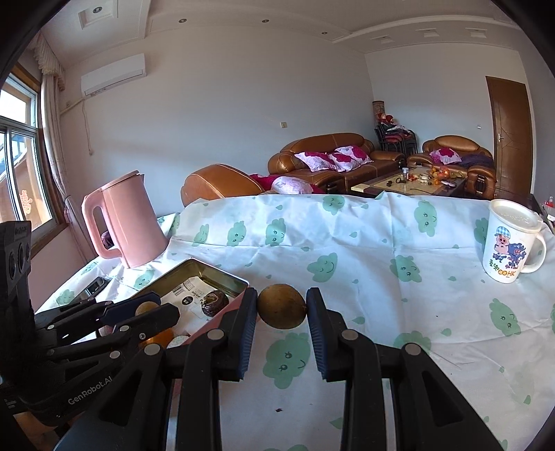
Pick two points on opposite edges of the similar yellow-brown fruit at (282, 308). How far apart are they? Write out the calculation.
True size ≈ 2.6 cm
Edge pixels: (282, 283), (282, 329)
Apparent size = 329 − 283 = 46 px
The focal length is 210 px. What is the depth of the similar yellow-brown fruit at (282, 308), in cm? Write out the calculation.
Depth = focal length × true size ÷ apparent size = 210 × 2.6 ÷ 46 = 11.9 cm
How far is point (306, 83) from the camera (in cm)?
271.3
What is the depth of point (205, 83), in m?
1.987
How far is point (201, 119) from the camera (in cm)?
213.3
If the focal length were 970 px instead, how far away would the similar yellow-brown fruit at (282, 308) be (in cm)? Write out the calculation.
Depth = focal length × true size ÷ apparent size = 970 × 2.6 ÷ 46 = 54.8 cm
